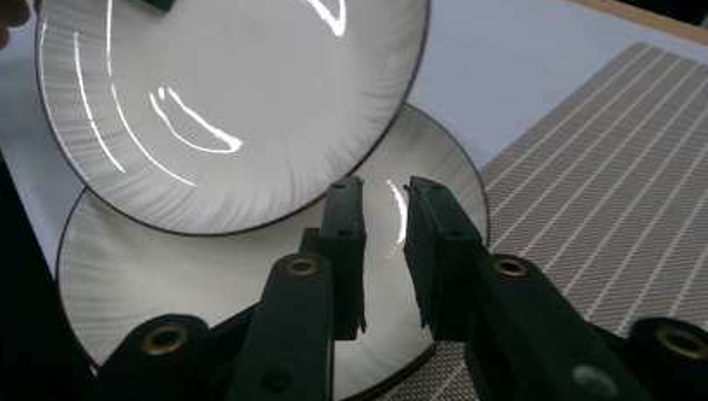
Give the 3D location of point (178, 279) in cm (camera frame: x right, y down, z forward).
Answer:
(-8.3, 3.7, 17.8)

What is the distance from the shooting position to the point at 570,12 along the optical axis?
37.2 centimetres

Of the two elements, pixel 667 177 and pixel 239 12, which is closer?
pixel 239 12

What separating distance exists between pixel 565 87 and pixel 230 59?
247 mm

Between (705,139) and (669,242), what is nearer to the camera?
(669,242)

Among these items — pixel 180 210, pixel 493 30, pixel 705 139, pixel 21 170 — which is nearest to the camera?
pixel 180 210

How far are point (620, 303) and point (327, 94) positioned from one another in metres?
0.166

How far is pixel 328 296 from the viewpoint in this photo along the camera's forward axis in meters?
0.063

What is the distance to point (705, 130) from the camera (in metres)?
0.252

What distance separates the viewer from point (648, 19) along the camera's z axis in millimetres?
376

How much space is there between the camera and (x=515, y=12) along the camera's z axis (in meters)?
0.371

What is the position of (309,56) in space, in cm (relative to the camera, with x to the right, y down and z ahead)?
(-2.0, -6.6, 17.2)

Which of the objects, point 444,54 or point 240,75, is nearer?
point 240,75

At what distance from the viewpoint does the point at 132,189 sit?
178mm

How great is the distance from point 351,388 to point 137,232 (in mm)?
137

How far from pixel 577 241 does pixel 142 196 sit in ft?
0.720

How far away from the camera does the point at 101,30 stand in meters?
0.185

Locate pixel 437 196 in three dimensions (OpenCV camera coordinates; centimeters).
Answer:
(2.1, -0.1, 9.5)

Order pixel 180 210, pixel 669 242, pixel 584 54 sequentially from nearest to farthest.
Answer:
pixel 180 210 < pixel 669 242 < pixel 584 54

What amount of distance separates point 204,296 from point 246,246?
3.1 centimetres

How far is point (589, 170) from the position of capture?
0.228m

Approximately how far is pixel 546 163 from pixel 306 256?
207 millimetres

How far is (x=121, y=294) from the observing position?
0.544ft
